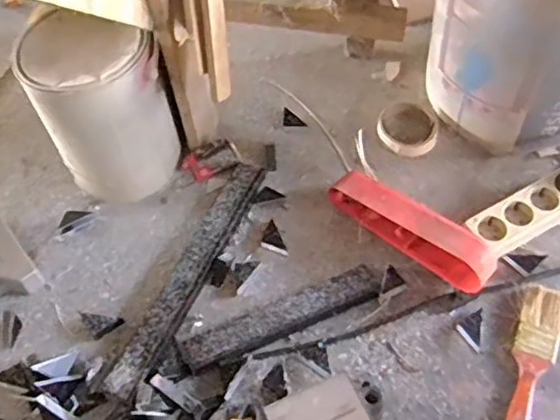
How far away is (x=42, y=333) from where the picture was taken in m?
0.810

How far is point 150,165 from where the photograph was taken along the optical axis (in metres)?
0.877

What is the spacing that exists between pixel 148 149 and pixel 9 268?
250 millimetres

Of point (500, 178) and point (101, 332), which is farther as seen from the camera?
point (500, 178)

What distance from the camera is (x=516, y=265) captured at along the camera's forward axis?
82.0 centimetres

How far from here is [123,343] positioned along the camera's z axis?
0.798 metres

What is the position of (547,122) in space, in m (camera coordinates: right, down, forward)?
(0.364, -0.119, 0.864)

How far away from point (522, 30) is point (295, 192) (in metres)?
0.359

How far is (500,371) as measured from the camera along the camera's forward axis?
749 mm

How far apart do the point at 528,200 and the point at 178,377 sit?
50.4cm

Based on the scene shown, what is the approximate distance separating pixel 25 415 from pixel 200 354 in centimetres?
21.6

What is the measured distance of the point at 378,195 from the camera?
2.744 ft

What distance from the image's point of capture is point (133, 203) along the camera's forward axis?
0.903 m

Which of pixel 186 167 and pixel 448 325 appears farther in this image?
pixel 186 167

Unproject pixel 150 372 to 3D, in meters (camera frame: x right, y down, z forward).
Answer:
(-0.153, 0.191, 0.741)

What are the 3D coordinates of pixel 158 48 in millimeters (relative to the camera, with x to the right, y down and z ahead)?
(-149, -198, 769)

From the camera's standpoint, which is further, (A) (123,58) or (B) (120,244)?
(B) (120,244)

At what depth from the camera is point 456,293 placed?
804 millimetres

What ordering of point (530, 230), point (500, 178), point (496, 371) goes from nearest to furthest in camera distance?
1. point (496, 371)
2. point (530, 230)
3. point (500, 178)

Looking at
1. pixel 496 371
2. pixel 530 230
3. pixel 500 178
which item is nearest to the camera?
pixel 496 371

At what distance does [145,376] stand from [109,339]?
8.6 cm

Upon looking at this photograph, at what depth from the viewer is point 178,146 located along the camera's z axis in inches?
36.02

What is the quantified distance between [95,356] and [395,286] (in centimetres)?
38.8
